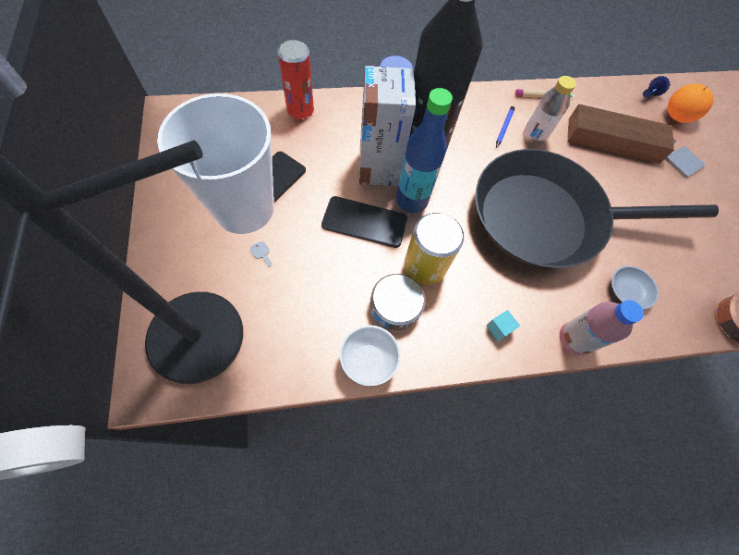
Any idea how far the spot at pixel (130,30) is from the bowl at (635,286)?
Around 102.5 inches.
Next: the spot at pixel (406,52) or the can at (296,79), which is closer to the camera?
The can at (296,79).
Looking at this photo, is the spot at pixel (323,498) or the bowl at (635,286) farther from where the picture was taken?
The spot at pixel (323,498).
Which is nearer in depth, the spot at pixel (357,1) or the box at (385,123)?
The box at (385,123).
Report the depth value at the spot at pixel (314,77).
Around 82.8 inches.
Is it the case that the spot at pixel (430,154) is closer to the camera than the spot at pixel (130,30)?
Yes.
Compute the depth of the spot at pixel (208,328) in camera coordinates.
Around 24.0 inches.
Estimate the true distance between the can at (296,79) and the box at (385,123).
Around 8.4 inches.
